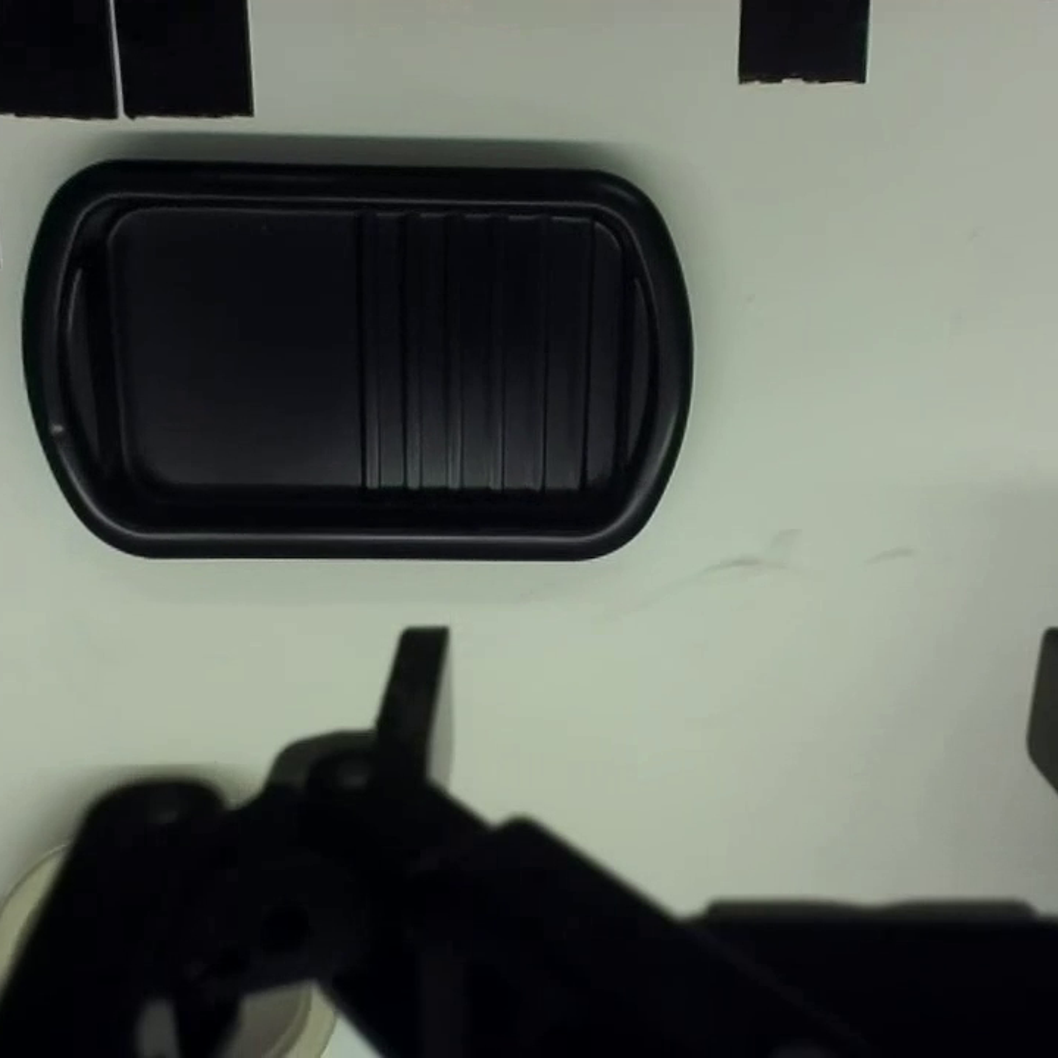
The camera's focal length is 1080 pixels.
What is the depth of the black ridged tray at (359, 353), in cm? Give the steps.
Real size ≈ 26.1 cm
Edge pixels: (24, 359), (691, 362)
Size in pixels = √((691 - 24)² + (362 - 359)²) = 667 px
Distance from the camera = focal length · real size / size in pixels = 1080 · 26.1 / 667 = 42.3 cm
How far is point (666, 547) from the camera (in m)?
0.47
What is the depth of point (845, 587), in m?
0.47
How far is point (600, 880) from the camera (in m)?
0.09
